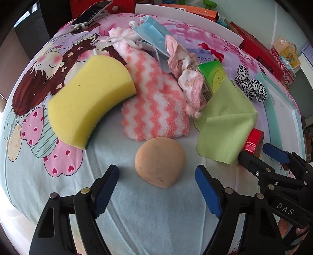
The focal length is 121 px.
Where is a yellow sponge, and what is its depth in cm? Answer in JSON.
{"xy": [88, 109], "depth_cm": 9.1}
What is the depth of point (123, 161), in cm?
11.8
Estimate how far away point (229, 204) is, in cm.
5.5
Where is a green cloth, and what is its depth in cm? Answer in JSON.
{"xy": [224, 125], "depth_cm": 12.3}
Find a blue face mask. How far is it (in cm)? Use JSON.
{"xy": [153, 33], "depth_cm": 11.6}
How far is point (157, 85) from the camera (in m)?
0.117
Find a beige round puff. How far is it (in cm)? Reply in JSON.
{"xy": [160, 163], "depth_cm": 10.6}
